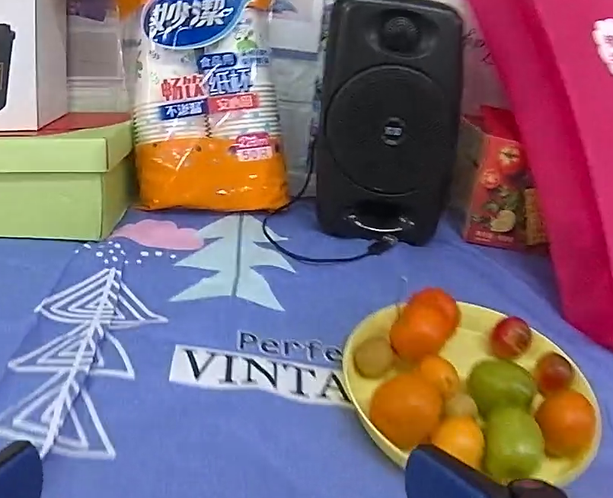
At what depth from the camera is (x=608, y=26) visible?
0.49 metres

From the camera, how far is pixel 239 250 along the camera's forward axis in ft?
1.63

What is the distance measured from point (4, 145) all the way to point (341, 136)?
29.5 centimetres

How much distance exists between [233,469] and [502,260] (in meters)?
0.36

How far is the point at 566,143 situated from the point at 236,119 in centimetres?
30.3

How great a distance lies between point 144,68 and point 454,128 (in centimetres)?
29.5

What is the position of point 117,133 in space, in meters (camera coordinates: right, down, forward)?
(-0.166, -0.107, 0.485)

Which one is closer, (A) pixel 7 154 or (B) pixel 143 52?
(A) pixel 7 154

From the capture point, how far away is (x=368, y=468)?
11.85 inches

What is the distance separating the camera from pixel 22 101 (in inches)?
18.40

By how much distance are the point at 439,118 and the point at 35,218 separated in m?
0.37

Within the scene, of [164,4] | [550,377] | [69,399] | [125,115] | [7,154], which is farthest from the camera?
[125,115]

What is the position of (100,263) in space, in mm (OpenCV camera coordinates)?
(-168, 10, 445)

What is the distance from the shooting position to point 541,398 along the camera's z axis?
1.211ft

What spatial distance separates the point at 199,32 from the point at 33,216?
228 mm

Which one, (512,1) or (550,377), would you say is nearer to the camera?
(550,377)

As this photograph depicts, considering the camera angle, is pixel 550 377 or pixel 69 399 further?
pixel 550 377

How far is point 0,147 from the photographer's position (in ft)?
1.43

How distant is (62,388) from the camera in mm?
311

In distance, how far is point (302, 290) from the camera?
0.45 meters

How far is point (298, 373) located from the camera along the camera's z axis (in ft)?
1.20

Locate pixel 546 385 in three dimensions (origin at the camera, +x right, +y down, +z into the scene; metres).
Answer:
(0.171, 0.090, 0.366)

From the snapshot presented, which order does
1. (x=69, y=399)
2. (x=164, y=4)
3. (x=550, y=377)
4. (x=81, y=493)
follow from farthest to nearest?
(x=164, y=4)
(x=550, y=377)
(x=69, y=399)
(x=81, y=493)
